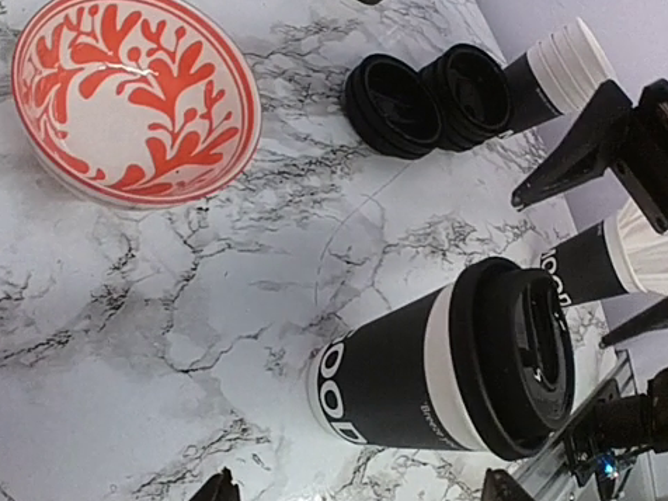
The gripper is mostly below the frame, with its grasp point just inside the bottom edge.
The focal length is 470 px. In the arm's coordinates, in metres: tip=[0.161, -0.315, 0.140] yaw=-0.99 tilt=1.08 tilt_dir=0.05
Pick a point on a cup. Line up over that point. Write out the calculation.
Cup: at (557, 76)
Where the gripper would land: (156, 469)
Error right in the picture ~ 0.289 m
Error up in the picture ~ 0.344 m
Picture right, in the arm's axes = (cos(yaw), sin(yaw)) = (cos(-0.99), sin(-0.99)) = (0.549, -0.836)
Picture up, in the arm's axes = (-sin(yaw), cos(yaw)) = (0.836, 0.549)
Move = error right * picture right + error up * picture up = 0.289 * (0.549, -0.836) + 0.344 * (0.836, 0.549) = (0.446, -0.053) m
Goal = tip + move = (0.161, -0.315) + (0.446, -0.053) = (0.607, -0.368) m
Distance to move = sqrt(0.446**2 + (-0.053)**2) = 0.449 m
Lined up to begin with (within 0.02 m)? 0.449 >= 0.02, so no
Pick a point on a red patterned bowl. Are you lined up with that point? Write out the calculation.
Red patterned bowl: at (136, 94)
Where the gripper would land: (156, 469)
Error right in the picture ~ -0.045 m
Error up in the picture ~ 0.174 m
Picture right, in the arm's axes = (cos(yaw), sin(yaw)) = (cos(-0.99), sin(-0.99)) = (0.549, -0.836)
Picture up, in the arm's axes = (-sin(yaw), cos(yaw)) = (0.836, 0.549)
Move = error right * picture right + error up * picture up = -0.045 * (0.549, -0.836) + 0.174 * (0.836, 0.549) = (0.121, 0.133) m
Goal = tip + move = (0.161, -0.315) + (0.121, 0.133) = (0.282, -0.182) m
Distance to move = sqrt(0.121**2 + 0.133**2) = 0.180 m
Lined up (within 0.02 m)? 0.180 >= 0.02, so no
